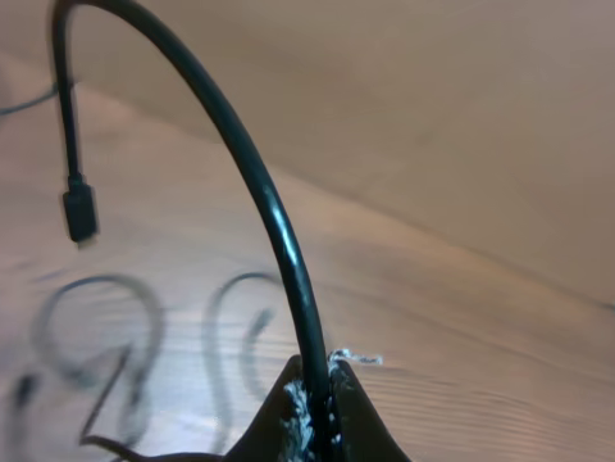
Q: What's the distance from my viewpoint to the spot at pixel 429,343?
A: It's 26.6 inches away.
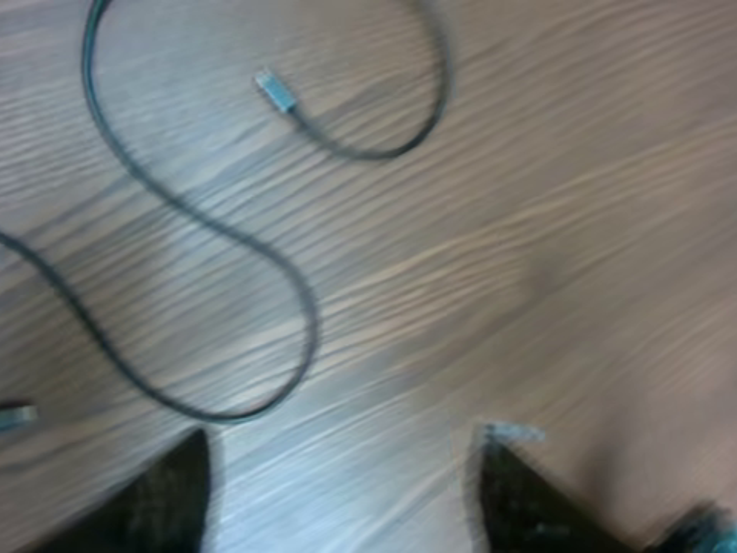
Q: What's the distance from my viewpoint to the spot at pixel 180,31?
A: It's 11.2 inches away.
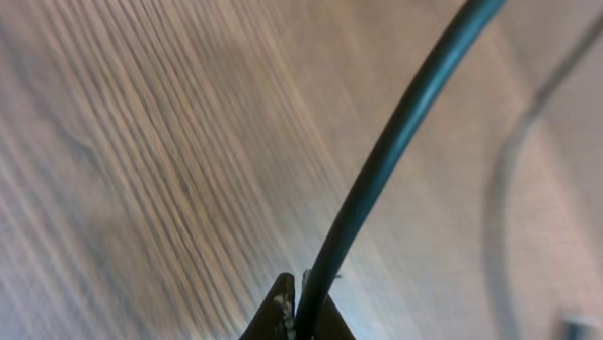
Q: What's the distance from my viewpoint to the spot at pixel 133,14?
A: It's 6.0 inches away.
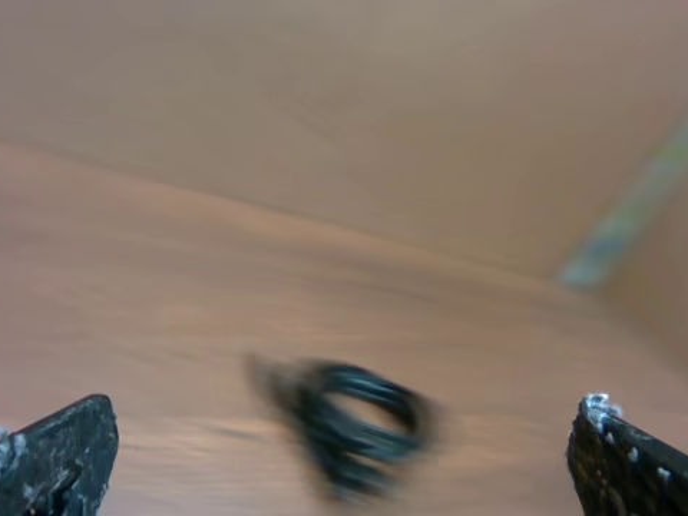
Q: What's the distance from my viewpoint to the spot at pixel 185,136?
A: It's 22.9 inches away.
